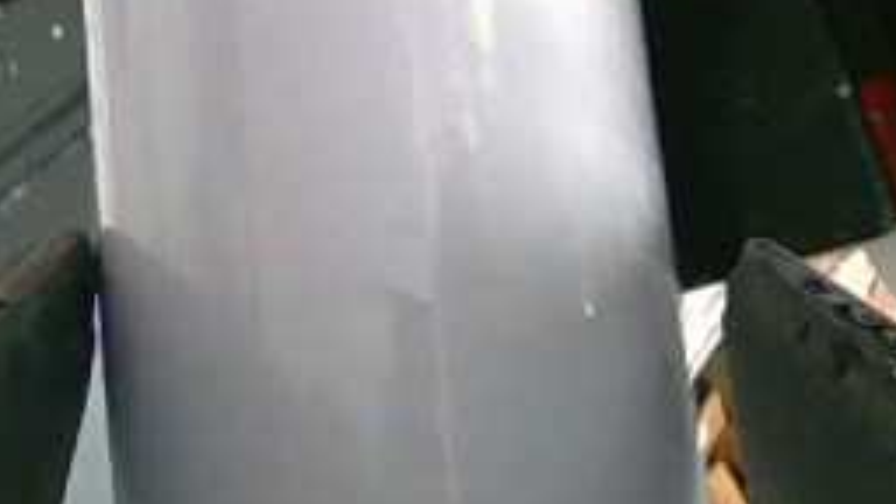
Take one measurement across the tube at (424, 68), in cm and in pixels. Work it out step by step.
True span: about 5.8 cm
Opposite edges: (97, 92), (641, 53)
Apparent span = sqrt((641 - 97)^2 + (92 - 53)^2) = 545 px
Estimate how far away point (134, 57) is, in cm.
13.9
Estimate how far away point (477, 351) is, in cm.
12.7
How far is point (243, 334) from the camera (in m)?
0.129
